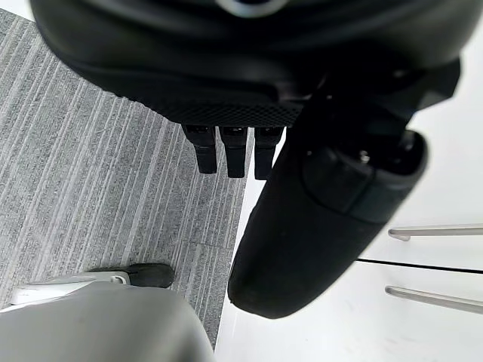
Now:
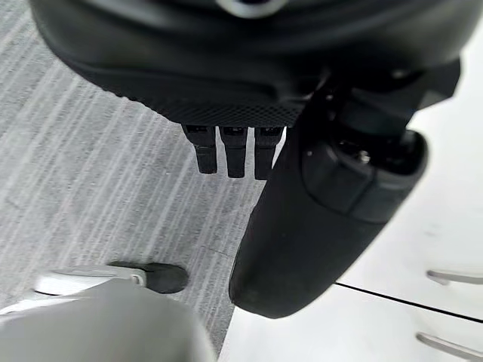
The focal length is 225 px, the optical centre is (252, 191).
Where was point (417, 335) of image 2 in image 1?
[387, 289]
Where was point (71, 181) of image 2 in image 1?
[31, 192]
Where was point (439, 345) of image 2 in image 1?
[406, 295]
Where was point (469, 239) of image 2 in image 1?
[424, 196]
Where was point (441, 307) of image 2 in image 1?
[405, 261]
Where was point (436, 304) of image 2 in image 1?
[401, 259]
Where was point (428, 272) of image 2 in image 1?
[389, 231]
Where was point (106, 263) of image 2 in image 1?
[85, 271]
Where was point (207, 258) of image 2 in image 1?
[190, 251]
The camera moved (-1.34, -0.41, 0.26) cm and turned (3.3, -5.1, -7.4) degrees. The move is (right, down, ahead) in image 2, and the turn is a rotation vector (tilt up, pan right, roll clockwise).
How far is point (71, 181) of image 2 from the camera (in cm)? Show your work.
In image 1: (31, 192)
Lens distortion: small
With the camera's turn undone = (31, 192) rotated by (-3.3, 5.1, 7.4) degrees = (68, 179)
Parallax in x = 68 − 71 = -3 px, too small to triangulate
Depth by eye ≈ 54.3 cm
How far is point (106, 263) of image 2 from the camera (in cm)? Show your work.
In image 1: (85, 271)
Lens distortion: small
With the camera's turn undone = (85, 271) rotated by (-3.3, 5.1, 7.4) degrees = (102, 260)
Parallax in x = 102 − 106 = -4 px, too small to triangulate
Depth by eye ≈ 54.5 cm
